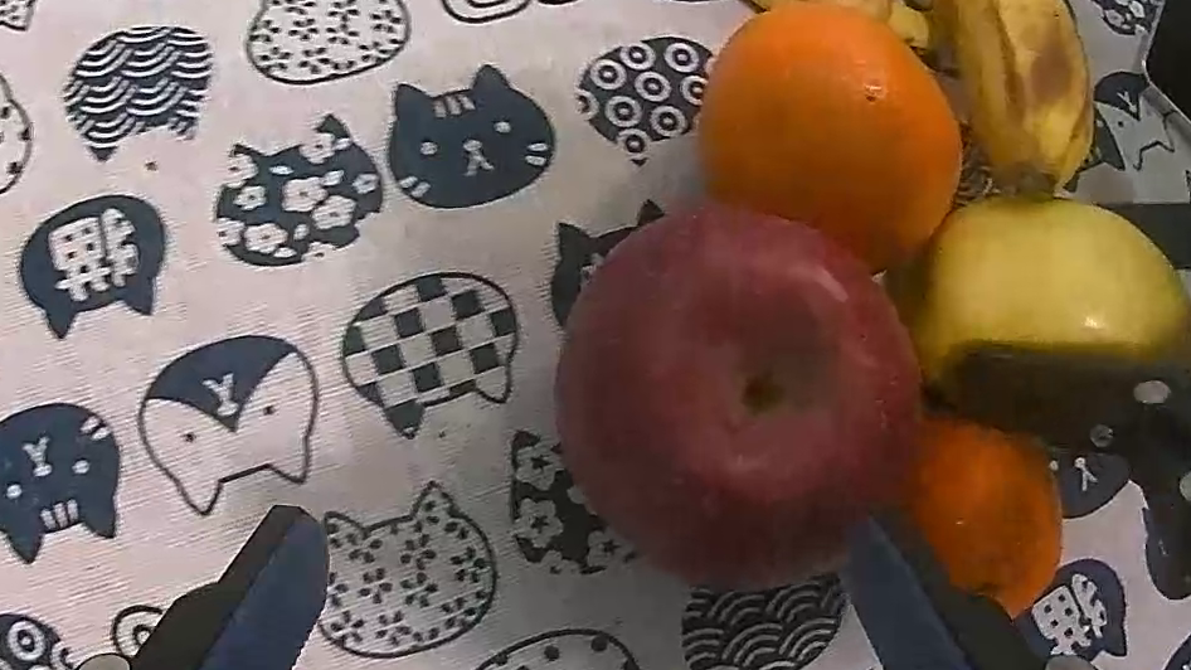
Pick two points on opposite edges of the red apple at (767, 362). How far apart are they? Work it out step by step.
Real size ≈ 6.6 cm
Edges: (611, 526), (863, 263)
Apparent size = √((863 - 611)² + (526 - 263)²) = 364 px
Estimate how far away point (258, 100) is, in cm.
17.4
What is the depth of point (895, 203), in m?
0.15
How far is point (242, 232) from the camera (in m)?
0.17
